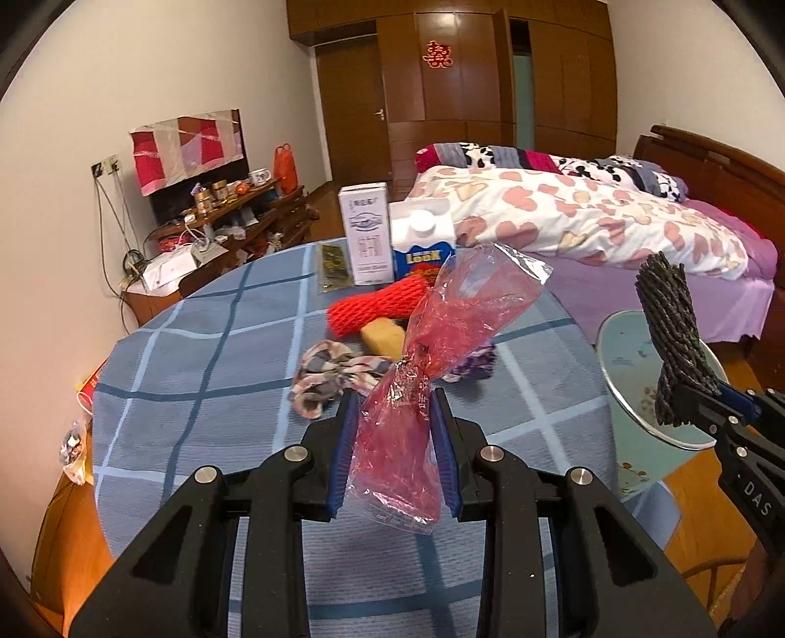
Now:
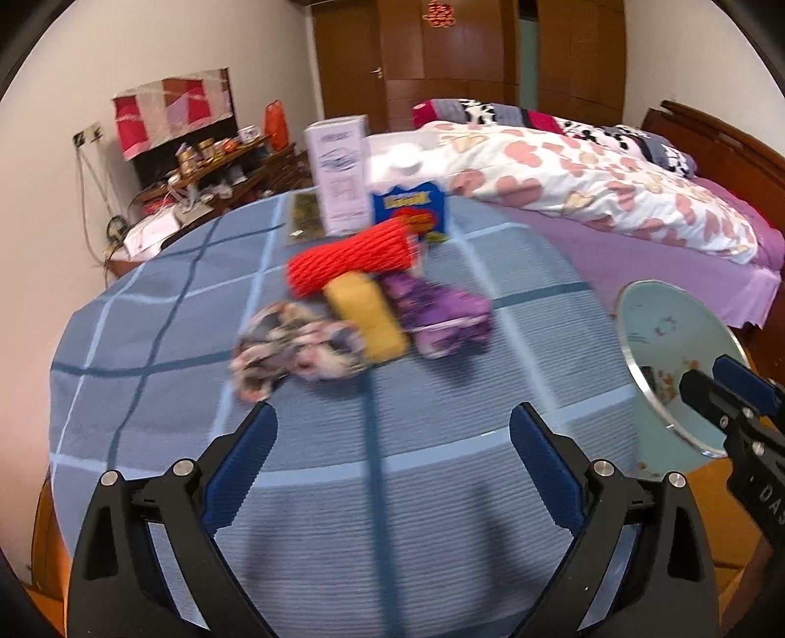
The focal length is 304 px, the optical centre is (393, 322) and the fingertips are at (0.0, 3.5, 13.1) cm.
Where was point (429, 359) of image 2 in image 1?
[446, 383]
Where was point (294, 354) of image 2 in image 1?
[344, 381]
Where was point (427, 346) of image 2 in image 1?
[444, 373]
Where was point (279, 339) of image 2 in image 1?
[331, 370]
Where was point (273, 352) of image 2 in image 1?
[326, 380]
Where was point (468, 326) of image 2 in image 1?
[476, 357]
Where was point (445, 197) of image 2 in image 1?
[454, 251]
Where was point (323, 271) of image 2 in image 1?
[359, 316]
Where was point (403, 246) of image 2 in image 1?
[425, 296]
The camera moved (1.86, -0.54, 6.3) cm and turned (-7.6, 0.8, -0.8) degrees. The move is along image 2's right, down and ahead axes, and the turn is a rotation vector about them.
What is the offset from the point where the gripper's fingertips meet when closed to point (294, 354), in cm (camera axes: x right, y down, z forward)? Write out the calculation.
In image 1: (344, 381)
Lens distortion: small
With the camera's turn undone = (344, 381) rotated by (7.6, -0.8, 0.8) degrees = (340, 339)
Disparity in x = 340 - 294 = 46 px
Pixels from centre = 340 - 393 = -53 px
Depth = (focal length * move right - pixels from centre * move ahead) / disparity = (304 * 1.86 - (-53) * 6.3) / 46 = (565.44 - (-333.9)) / 46 = 899.34 / 46 = 19.6 cm
Right of the camera ~ -6.6 cm
Down from the camera ~ 2.1 cm
Offset = (right, down, depth) - fingertips = (-6.6, 2.1, 19.6) - (0.0, 3.5, 13.1) = (-6.6, -1.4, 6.5) cm
Between the fingers? no
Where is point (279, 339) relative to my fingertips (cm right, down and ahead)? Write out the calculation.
In image 1: (331, 370)
Lens distortion: too large to triangulate
Depth ~ 18.7 cm
Right of the camera ~ -7.4 cm
Down from the camera ~ 1.1 cm
Offset = (right, down, depth) - fingertips = (-7.4, 1.1, 18.7) - (0.0, 3.5, 13.1) = (-7.4, -2.4, 5.6) cm
Between the fingers? no
